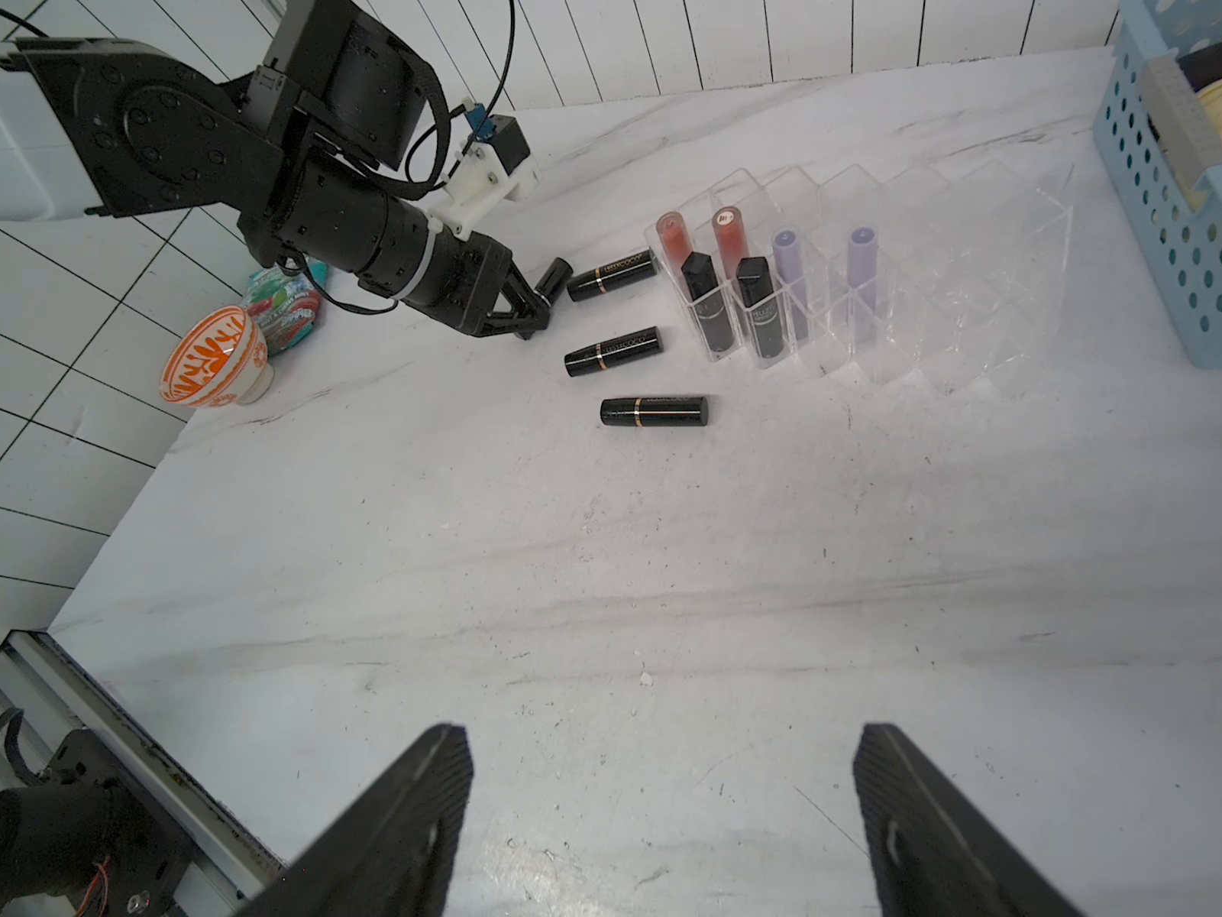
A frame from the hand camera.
Side to side, the width of the orange patterned bowl is about 0.12 metres.
